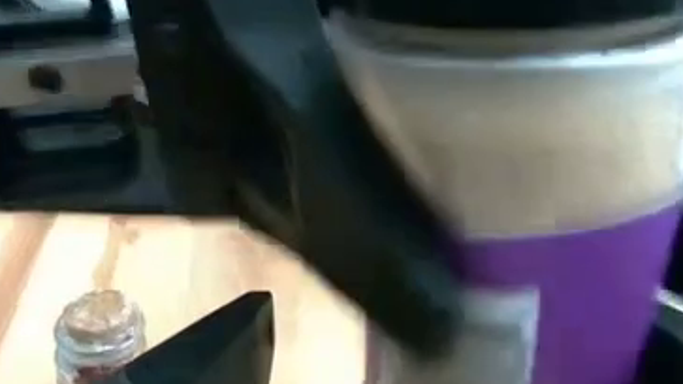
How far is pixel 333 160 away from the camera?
0.075 m

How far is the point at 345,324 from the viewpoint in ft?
1.264

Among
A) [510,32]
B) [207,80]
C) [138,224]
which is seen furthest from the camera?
[138,224]

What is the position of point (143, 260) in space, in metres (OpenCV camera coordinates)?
(-0.131, 0.046, 0.414)

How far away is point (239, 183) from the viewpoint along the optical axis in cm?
11.9

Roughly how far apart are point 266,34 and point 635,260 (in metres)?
0.061

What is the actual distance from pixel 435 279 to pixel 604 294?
2.1cm

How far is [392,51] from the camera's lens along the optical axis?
63mm

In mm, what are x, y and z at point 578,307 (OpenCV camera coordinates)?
(28, 14, 70)

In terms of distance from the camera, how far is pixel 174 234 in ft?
1.459

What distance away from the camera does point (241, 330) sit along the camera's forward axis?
0.089 m

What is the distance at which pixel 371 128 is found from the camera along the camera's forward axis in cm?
7.5

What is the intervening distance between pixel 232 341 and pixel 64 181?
75mm

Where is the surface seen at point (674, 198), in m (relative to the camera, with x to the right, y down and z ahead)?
(0.038, 0.001, 0.067)

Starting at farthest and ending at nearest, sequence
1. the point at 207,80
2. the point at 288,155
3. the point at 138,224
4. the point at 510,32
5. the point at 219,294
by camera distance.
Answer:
the point at 138,224
the point at 219,294
the point at 207,80
the point at 288,155
the point at 510,32

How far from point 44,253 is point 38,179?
0.987ft

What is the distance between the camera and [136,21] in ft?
0.343

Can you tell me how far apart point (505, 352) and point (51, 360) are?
12.55 inches

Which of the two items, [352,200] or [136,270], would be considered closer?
[352,200]

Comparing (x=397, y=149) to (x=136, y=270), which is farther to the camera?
(x=136, y=270)

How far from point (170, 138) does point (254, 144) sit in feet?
0.051

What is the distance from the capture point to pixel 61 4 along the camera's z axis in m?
0.126

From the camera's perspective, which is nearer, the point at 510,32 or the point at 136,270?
the point at 510,32
